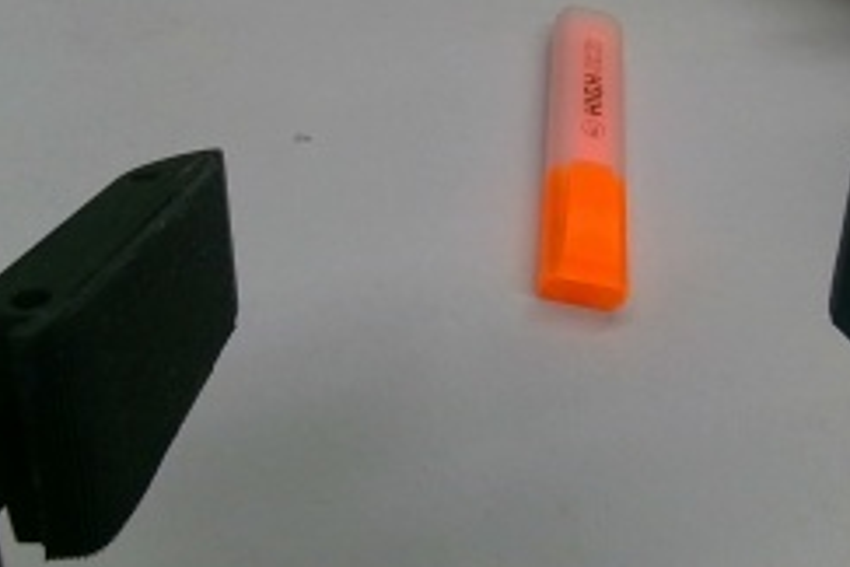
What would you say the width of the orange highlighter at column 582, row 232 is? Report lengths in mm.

Around 22 millimetres across.

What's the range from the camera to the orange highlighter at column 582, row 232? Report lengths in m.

Roughly 0.210 metres from the viewpoint.

